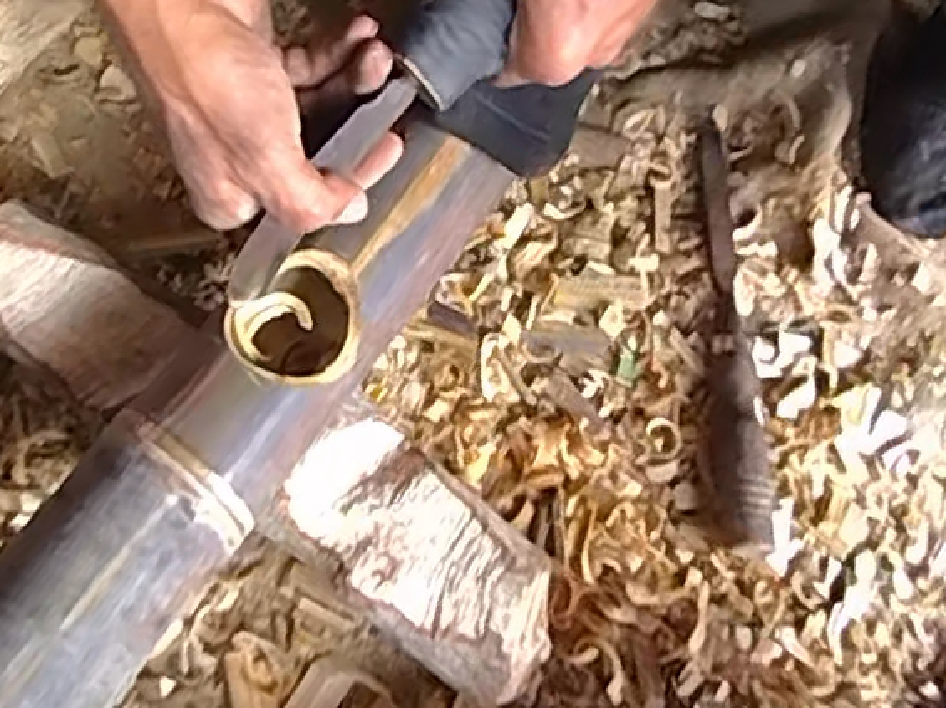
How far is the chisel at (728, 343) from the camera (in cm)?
53.0
